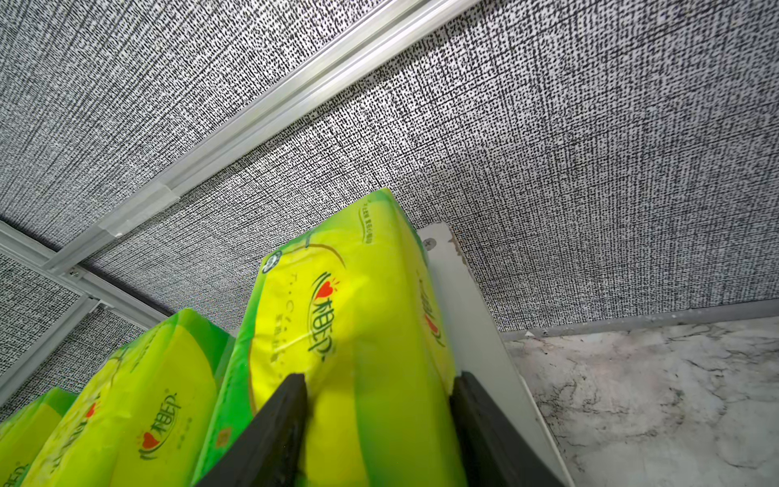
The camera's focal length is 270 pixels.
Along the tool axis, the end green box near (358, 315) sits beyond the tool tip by 12 millimetres.
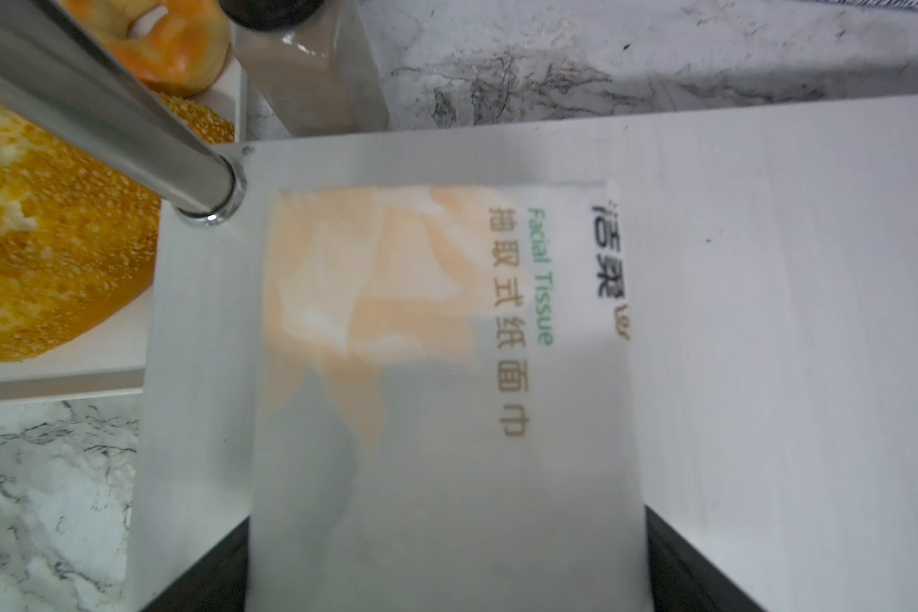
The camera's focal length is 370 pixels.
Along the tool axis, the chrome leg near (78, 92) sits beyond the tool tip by 44 millimetres.
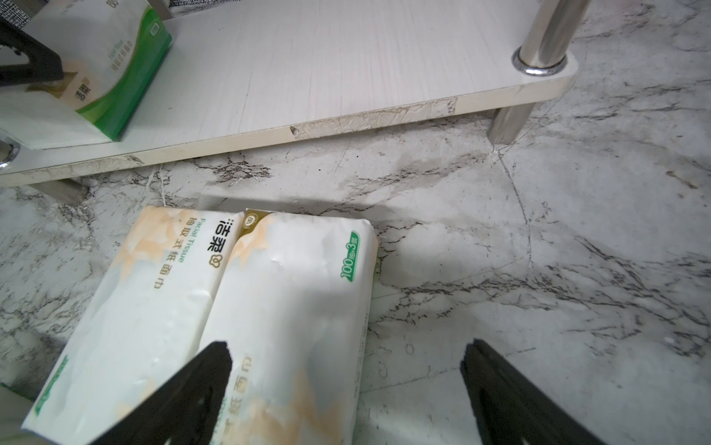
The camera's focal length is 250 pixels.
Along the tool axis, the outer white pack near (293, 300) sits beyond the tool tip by 39 millimetres.
